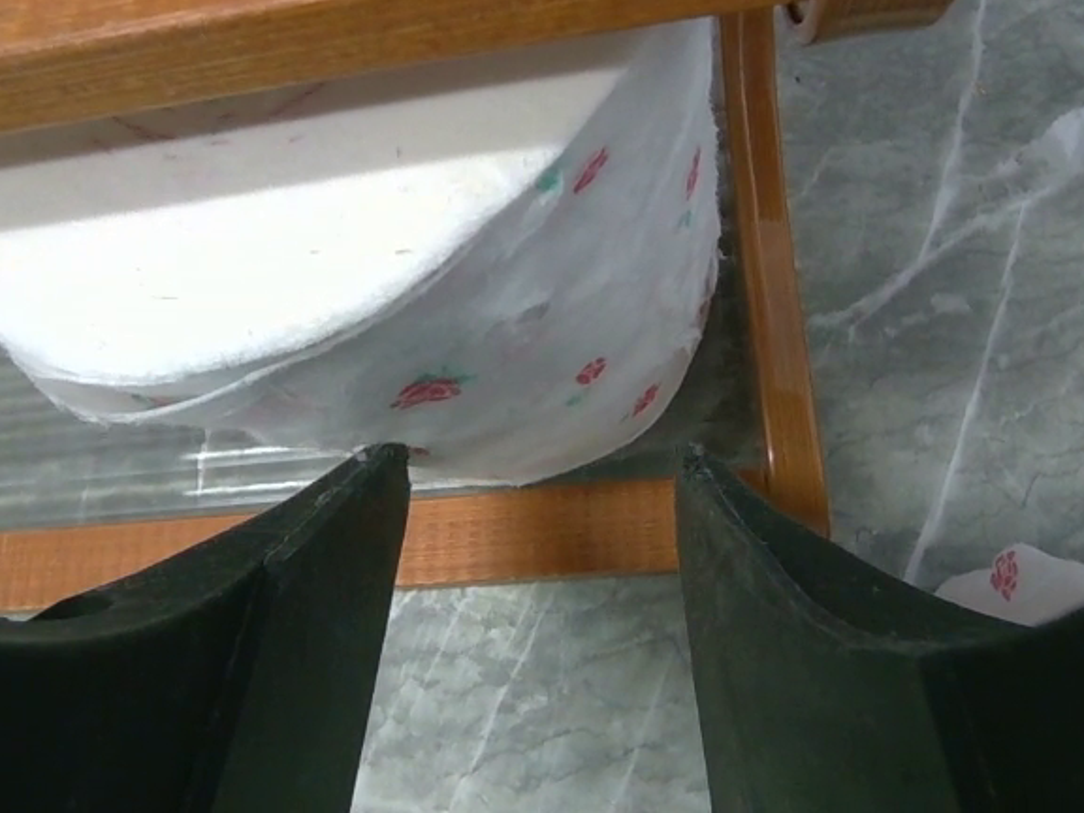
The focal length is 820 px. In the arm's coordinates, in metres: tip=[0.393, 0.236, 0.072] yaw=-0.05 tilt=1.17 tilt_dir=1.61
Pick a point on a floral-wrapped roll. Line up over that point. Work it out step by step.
Floral-wrapped roll: pixel (322, 286)
Spot straight below the gripper: (536, 459)
Error right in the image ≈ -0.005 m
Error up in the image ≈ 0.007 m
Image right, in the arm's axes = (cos(yaw), sin(yaw)) = (cos(-0.05), sin(-0.05)) = (0.999, -0.050)
Image up, in the arm's axes = (-sin(yaw), cos(yaw)) = (0.050, 0.999)
Move = error right * image right + error up * image up = -0.005 * (0.999, -0.050) + 0.007 * (0.050, 0.999) = (-0.005, 0.007) m
New position = tip + move = (0.393, 0.236) + (-0.005, 0.007) = (0.388, 0.243) m
Length of the move = sqrt((-0.005)^2 + 0.007^2) = 0.009 m
Lined up already (within 0.02 m)? 0.009 < 0.02, so yes
